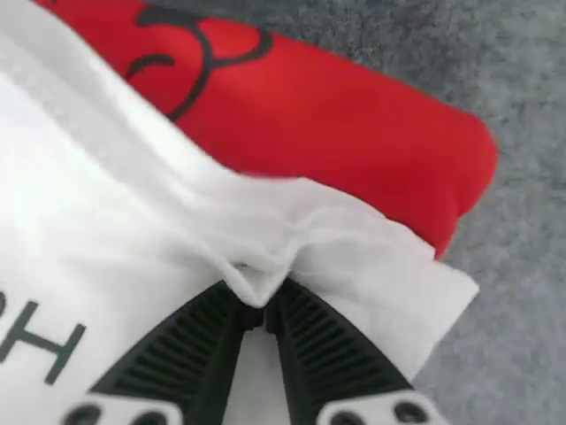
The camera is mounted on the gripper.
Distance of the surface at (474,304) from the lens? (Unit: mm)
Approximately 202 millimetres.
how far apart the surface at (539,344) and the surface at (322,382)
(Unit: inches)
roughly 7.3 inches
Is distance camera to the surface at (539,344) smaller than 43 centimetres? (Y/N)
Y
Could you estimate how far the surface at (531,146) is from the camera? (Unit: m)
Somewhere near 0.188 metres.
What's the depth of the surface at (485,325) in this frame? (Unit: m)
About 0.206 metres from the camera.
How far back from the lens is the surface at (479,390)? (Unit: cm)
Somewhere near 21.5 centimetres.
